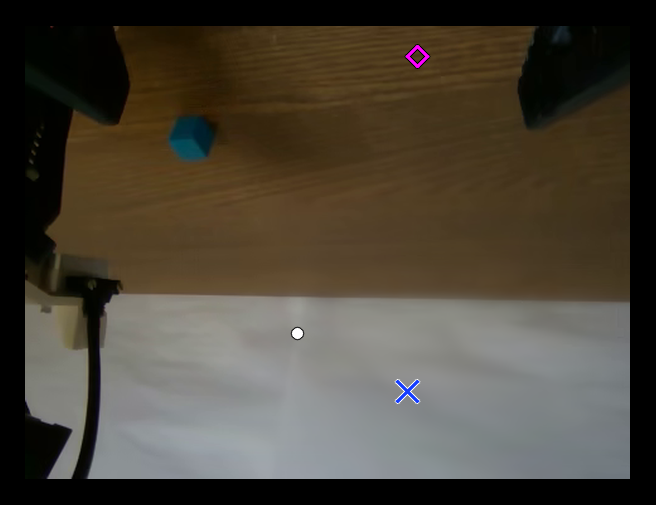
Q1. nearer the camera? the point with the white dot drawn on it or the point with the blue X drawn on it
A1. point with the blue X drawn on it

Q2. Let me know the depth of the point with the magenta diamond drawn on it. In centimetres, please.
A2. 28.1

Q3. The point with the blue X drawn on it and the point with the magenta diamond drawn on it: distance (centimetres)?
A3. 44.5

